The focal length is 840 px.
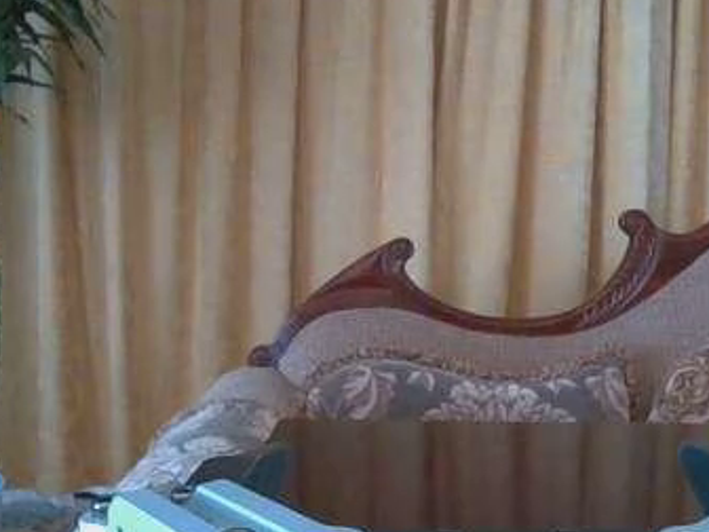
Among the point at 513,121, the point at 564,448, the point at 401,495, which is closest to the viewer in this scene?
the point at 401,495

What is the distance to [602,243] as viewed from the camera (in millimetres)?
2411

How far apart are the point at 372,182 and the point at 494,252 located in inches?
16.50

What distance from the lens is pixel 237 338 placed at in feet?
8.354

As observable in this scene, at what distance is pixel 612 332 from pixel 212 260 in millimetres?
1206

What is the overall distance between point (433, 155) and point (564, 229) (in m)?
0.447

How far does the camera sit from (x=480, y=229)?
2467mm

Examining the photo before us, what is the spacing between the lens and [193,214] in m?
2.505

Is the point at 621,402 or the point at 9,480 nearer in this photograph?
the point at 621,402

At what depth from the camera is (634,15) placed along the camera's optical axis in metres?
2.344

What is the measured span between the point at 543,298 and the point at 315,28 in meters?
1.041

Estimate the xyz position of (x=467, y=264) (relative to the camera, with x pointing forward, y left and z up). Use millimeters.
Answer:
(2491, -343, 4)

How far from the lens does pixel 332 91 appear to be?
2454 millimetres

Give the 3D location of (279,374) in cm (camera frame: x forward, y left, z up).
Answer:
(190.1, 16.5, -24.4)

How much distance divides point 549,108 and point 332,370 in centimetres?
115.6

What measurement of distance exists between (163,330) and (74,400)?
1.089 ft

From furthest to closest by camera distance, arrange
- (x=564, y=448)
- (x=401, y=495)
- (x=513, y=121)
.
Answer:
(x=513, y=121)
(x=564, y=448)
(x=401, y=495)

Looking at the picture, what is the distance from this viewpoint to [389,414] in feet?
5.392

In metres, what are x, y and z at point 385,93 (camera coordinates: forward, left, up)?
(2.441, -0.093, 0.505)

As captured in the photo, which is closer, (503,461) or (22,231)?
(503,461)

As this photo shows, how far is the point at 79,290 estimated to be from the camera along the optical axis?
254.2 cm

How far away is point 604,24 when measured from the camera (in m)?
2.372
